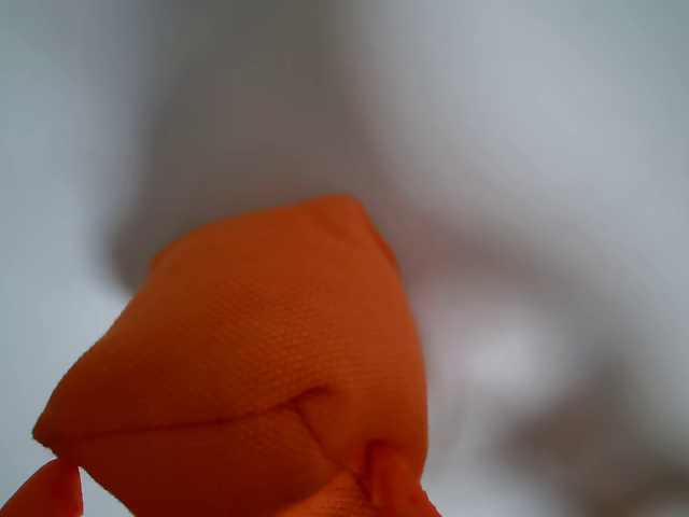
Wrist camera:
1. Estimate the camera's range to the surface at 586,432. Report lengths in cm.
17.9 centimeters
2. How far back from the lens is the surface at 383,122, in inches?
4.2 inches
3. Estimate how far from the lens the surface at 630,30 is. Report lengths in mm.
100 millimeters
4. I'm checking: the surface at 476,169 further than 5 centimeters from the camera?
yes
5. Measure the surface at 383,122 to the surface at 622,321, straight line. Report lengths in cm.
12.6 centimeters
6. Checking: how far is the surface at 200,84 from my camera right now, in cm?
9.7 centimeters
